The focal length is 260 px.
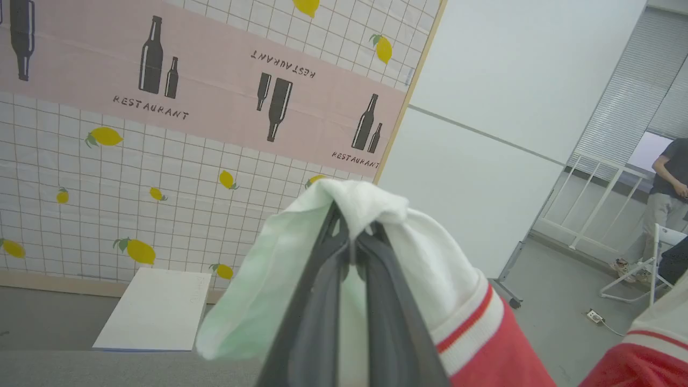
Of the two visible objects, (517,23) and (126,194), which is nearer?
(126,194)

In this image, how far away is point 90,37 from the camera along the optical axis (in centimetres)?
57.3

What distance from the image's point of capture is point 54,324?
70.0cm

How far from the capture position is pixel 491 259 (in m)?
1.59

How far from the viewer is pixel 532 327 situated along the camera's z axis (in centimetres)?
143.1

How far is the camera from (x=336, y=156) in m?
0.85

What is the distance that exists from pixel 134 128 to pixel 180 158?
5.10 inches

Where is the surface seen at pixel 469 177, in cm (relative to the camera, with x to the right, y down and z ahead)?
(63.0, -3.0, 128.6)

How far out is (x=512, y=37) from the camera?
105.9 centimetres

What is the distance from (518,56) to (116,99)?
144.0 centimetres

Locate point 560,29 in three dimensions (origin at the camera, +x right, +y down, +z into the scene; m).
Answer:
(0.965, -0.674, 1.103)

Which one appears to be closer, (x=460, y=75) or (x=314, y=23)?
(x=314, y=23)

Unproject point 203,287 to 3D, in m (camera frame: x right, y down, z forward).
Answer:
(-0.448, 0.339, 0.840)

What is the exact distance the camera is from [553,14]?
1.07 m

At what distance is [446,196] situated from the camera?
129.5cm

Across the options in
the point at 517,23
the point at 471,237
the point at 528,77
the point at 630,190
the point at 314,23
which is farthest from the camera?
the point at 630,190

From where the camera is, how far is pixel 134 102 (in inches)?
25.57

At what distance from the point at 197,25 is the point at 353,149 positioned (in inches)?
20.88

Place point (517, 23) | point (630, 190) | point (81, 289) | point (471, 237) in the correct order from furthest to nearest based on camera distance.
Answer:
point (630, 190), point (471, 237), point (517, 23), point (81, 289)

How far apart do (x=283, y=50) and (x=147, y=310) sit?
807mm

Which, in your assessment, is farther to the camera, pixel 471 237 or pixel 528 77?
pixel 471 237

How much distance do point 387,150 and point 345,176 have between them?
0.17m

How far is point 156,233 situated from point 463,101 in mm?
1240
